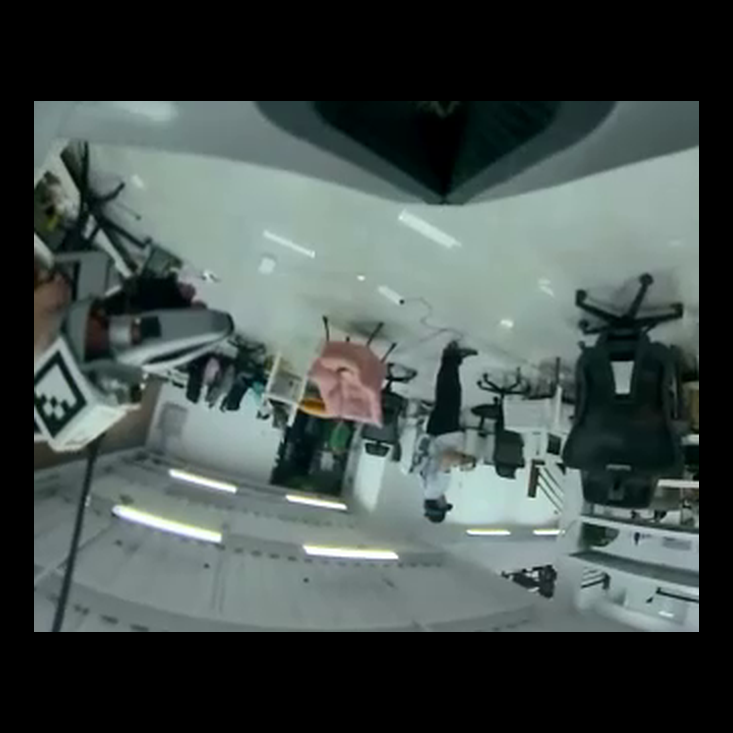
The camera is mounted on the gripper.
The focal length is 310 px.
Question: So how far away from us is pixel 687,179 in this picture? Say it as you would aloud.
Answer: fifty-eight centimetres

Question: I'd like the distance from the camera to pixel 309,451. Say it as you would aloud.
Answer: six hundred twenty-one centimetres

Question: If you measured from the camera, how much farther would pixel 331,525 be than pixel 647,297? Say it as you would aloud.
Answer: four hundred sixty-five centimetres

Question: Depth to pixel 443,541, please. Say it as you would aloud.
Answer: five hundred fourteen centimetres

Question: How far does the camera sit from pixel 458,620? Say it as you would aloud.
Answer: two hundred sixty-three centimetres

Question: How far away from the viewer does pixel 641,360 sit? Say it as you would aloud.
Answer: one hundred three centimetres

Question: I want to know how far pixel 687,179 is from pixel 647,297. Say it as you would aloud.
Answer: eighty-four centimetres

